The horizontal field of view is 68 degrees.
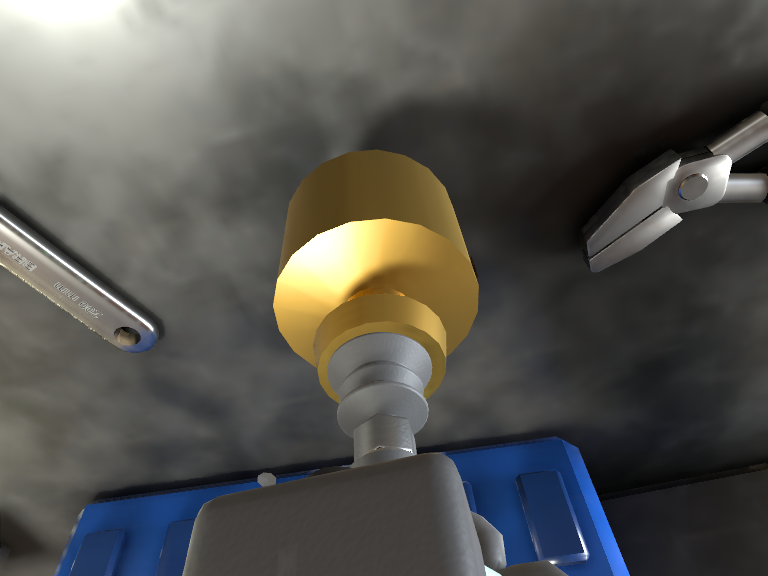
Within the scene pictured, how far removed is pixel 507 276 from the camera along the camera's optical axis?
0.263m

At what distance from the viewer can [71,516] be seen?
356 mm

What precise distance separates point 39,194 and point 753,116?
0.279 m

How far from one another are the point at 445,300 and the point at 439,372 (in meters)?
0.023

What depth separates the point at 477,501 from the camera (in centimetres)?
30.0

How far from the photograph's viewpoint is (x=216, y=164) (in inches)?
8.73

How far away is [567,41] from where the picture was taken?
202 mm

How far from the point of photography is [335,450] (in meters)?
0.332

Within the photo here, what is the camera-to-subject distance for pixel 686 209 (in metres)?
0.231

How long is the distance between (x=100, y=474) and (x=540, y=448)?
10.08 inches

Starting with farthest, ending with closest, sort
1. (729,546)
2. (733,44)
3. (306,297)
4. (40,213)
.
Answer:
(729,546), (40,213), (733,44), (306,297)

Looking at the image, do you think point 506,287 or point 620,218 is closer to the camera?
point 620,218

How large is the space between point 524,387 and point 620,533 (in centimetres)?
12.2

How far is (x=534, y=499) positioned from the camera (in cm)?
29.1

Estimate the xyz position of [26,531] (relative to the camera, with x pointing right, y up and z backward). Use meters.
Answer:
(-0.229, -0.156, -0.363)

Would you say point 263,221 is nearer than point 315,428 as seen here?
Yes

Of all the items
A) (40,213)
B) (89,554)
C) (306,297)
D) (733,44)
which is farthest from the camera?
(89,554)

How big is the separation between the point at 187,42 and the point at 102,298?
11.7cm

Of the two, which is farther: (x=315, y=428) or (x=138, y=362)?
(x=315, y=428)

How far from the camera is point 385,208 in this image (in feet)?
0.463

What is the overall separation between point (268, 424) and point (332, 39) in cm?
20.6

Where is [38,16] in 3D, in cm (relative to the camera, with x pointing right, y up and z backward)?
(-11.4, 9.0, -18.7)

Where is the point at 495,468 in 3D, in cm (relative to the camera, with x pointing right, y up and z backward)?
(6.2, -10.0, -31.4)
